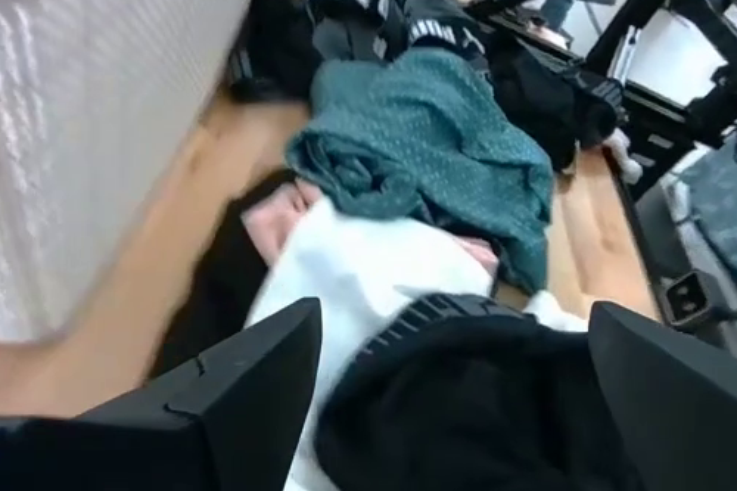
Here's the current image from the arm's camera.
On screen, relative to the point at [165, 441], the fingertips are higher.
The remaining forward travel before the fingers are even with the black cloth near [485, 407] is 14 centimeters.
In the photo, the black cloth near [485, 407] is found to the right of the gripper.
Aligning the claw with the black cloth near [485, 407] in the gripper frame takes 3 centimeters right and 14 centimeters down.
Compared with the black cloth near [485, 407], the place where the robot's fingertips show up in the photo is higher.
